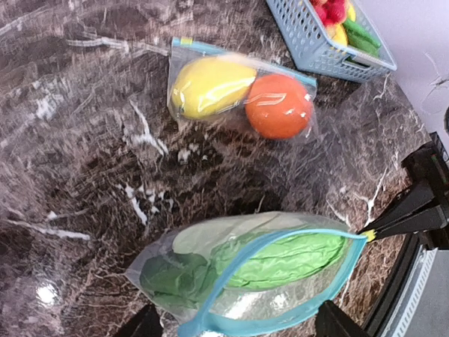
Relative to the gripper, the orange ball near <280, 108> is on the right.
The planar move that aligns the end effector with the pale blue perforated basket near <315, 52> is 115 mm right and 123 mm up.
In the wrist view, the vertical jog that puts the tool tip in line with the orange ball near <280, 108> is 53 mm up.
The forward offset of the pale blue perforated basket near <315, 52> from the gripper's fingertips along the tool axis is 313 mm.
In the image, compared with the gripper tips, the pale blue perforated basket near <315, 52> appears higher.
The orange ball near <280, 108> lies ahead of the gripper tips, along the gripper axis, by 193 mm.
